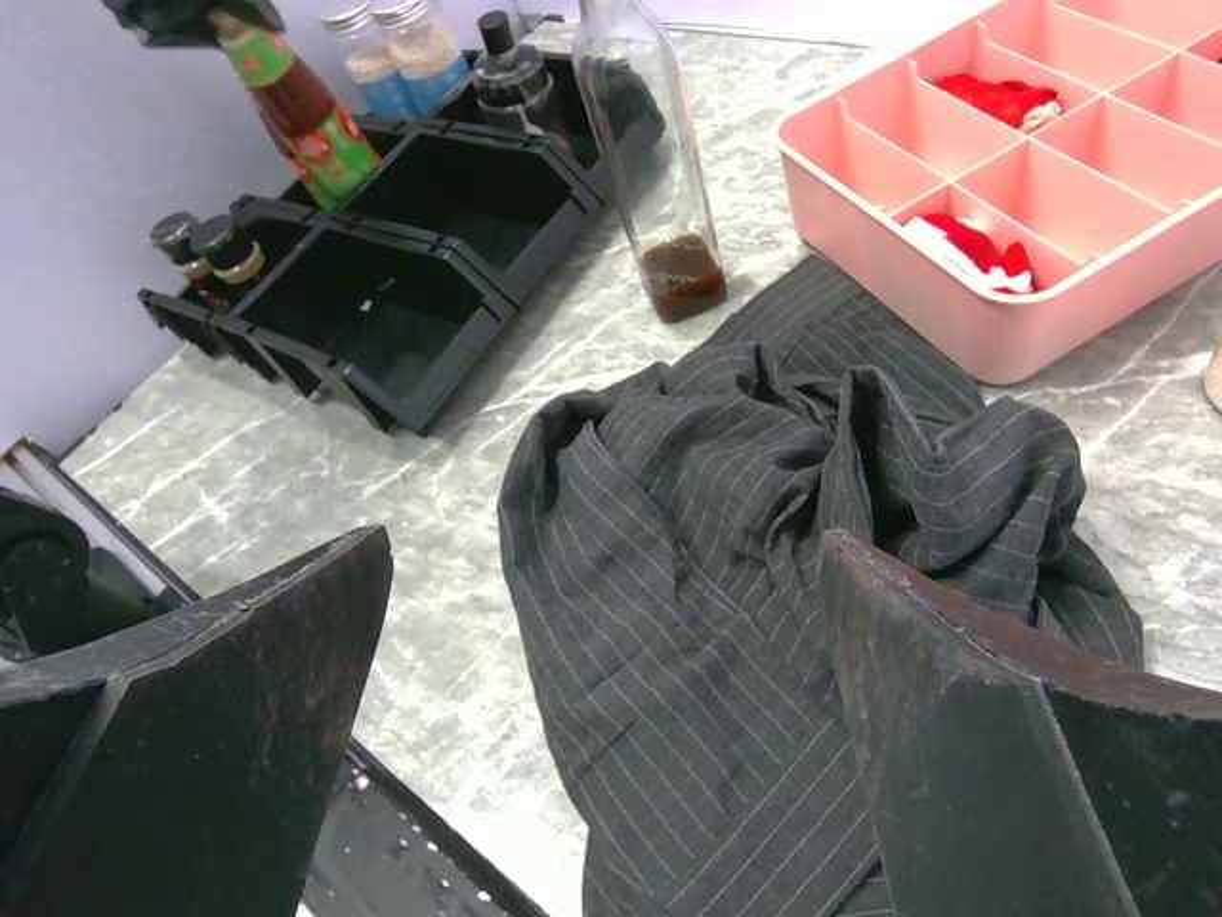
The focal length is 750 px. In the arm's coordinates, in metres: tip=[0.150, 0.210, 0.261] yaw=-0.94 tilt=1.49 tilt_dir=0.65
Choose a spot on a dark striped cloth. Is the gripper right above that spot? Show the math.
Dark striped cloth: at (669, 497)
Going straight down, the gripper lands at: (757, 785)
Gap right in the picture ~ -0.033 m
Gap up in the picture ~ 0.149 m
Picture right, in the arm's axes = (cos(yaw), sin(yaw)) = (cos(-0.94), sin(-0.94)) = (0.590, -0.808)
Picture up, in the arm's axes = (-sin(yaw), cos(yaw)) = (0.808, 0.590)
Move = gap right * picture right + gap up * picture up = -0.033 * (0.590, -0.808) + 0.149 * (0.808, 0.590) = (0.101, 0.115) m
Goal = tip + move = (0.150, 0.210) + (0.101, 0.115) = (0.251, 0.325) m
Length of the move = sqrt(0.101**2 + 0.115**2) = 0.153 m
Lined up (within 0.02 m)? 0.153 >= 0.02, so no
